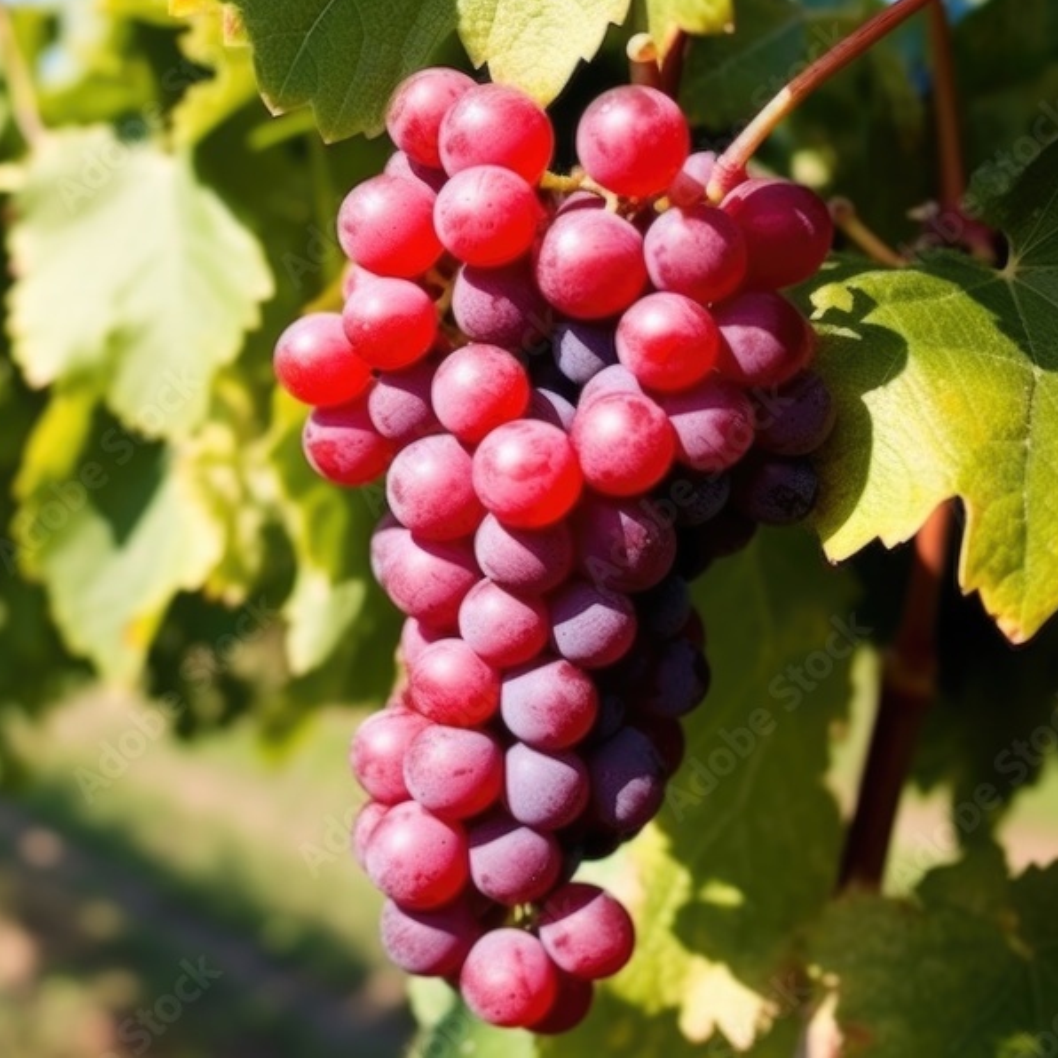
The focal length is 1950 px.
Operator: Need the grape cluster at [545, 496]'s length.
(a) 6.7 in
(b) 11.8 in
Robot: (a) 6.7 in
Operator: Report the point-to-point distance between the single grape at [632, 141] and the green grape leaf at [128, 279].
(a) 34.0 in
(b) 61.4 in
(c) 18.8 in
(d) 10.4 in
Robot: (d) 10.4 in
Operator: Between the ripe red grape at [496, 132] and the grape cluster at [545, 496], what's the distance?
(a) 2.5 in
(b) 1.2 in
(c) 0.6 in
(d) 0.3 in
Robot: (a) 2.5 in
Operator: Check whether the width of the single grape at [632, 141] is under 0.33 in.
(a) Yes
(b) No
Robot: (b) No
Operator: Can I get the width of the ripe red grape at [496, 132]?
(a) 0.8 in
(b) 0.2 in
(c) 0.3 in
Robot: (a) 0.8 in
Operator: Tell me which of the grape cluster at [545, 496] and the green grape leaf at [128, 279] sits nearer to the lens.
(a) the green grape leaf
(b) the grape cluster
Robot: (b) the grape cluster
